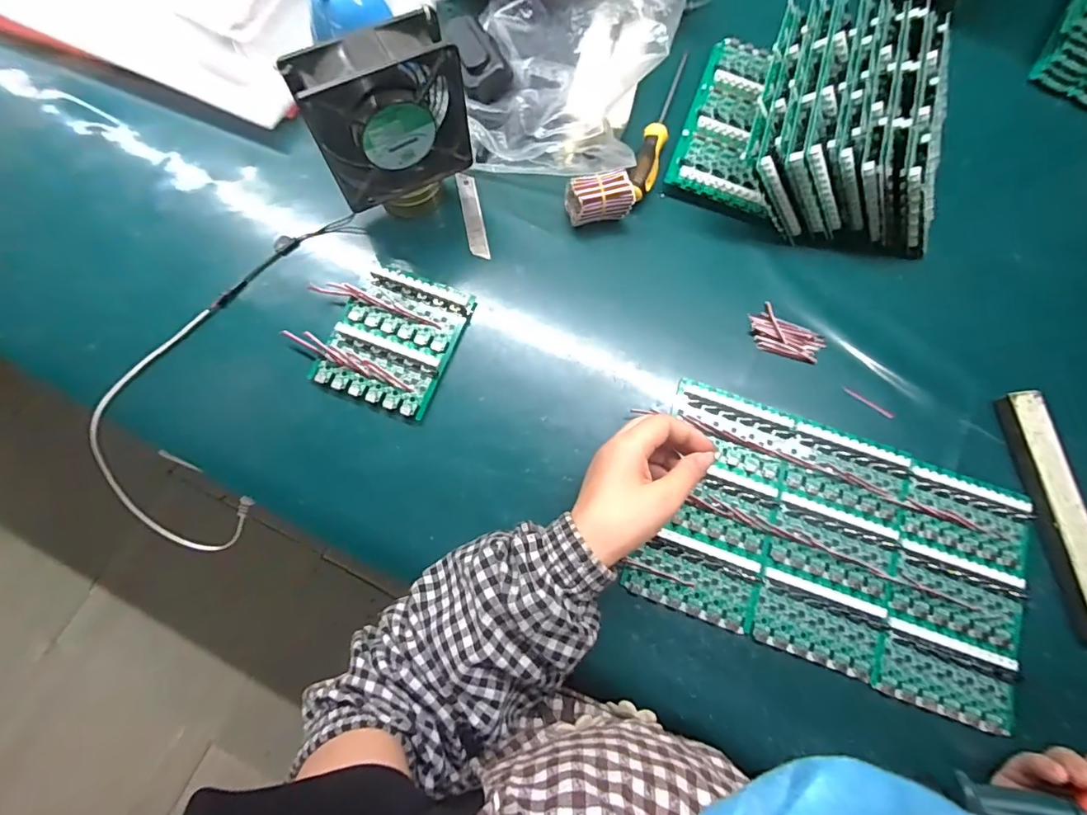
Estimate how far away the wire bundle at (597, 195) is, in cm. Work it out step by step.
Edges: (564, 202), (639, 189)
Physical size ~ 7.2 cm
Size in the image = sqrt((639 - 564)**2 + (202 - 189)**2) = 76 px
Focal length ~ 490 px
Distance = focal length * physical size / size in the image = 490 * 7.2 / 76 = 46.4 cm
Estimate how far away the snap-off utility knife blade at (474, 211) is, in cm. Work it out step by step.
Edges: (464, 173), (481, 258)
Physical size ~ 8.6 cm
Size in the image = sqrt((481 - 464)**2 + (258 - 173)**2) = 87 px
Distance = focal length * physical size / size in the image = 490 * 8.6 / 87 = 48.4 cm
